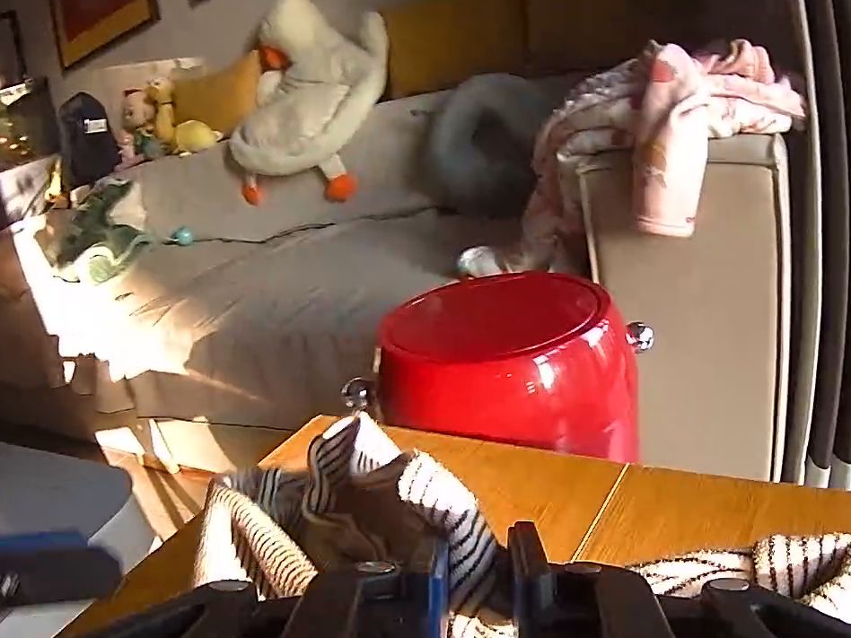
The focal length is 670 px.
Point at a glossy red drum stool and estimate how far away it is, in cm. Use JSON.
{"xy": [513, 359], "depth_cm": 54.1}
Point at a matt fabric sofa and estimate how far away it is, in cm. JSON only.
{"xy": [286, 282], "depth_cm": 121.2}
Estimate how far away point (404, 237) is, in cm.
131.7
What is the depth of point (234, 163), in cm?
176.4
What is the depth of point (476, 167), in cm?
135.1
